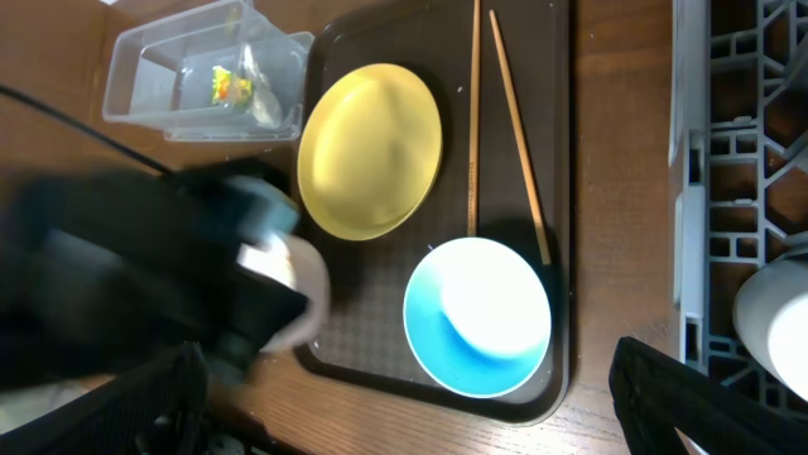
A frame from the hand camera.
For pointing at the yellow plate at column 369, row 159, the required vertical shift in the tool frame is down.
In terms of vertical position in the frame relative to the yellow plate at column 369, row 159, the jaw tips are further down.
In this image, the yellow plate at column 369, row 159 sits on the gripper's left.
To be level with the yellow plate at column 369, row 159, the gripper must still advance 35.8 cm.
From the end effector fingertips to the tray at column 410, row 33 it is 40.9 cm.
